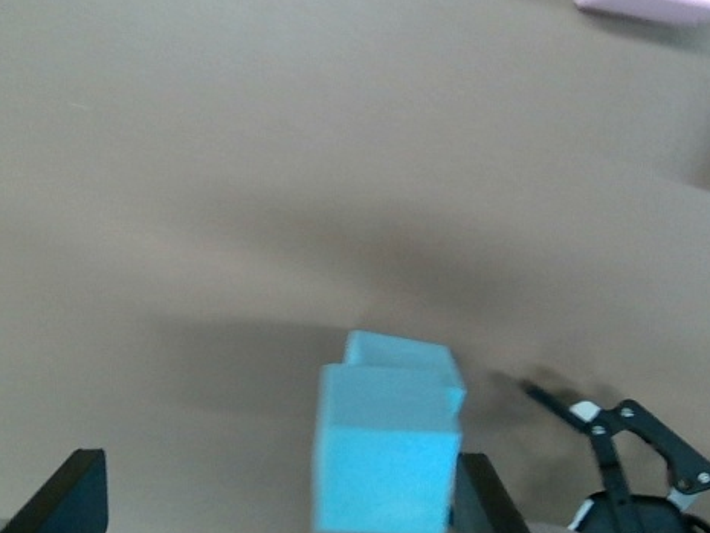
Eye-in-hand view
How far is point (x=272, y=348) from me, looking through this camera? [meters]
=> 0.386 meters.
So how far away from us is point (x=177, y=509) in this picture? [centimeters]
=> 42.4 centimeters.
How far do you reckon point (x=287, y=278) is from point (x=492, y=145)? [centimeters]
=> 14.7 centimeters.
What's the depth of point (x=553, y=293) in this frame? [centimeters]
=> 38.0 centimeters.
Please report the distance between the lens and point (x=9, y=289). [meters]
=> 0.366 meters.
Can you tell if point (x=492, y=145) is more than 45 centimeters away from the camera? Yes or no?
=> No.
